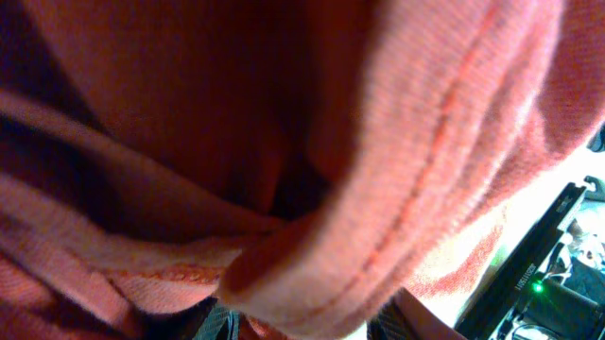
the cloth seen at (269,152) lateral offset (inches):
0.3 left
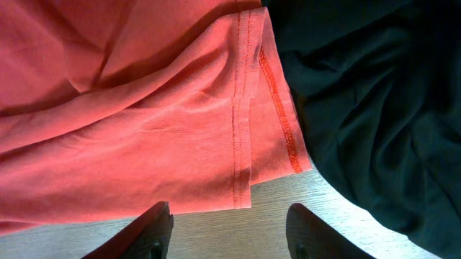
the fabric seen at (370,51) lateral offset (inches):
3.7 right
